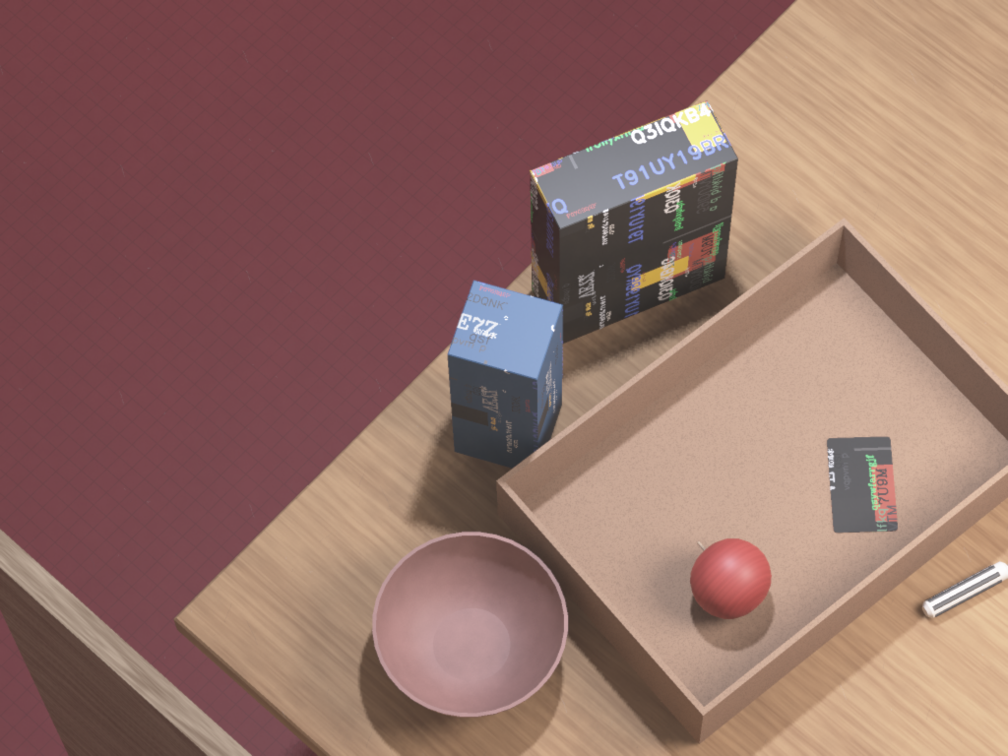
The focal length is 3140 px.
**What's the length of the vector from the bowl at 470,624 to the card at 861,484? No need to be exact.**
0.4m

**Is the card at 861,484 less than 4m from the camera?**
yes

**what is distance of the box at 633,220 to the camera
No need to be exact.**
2.5m

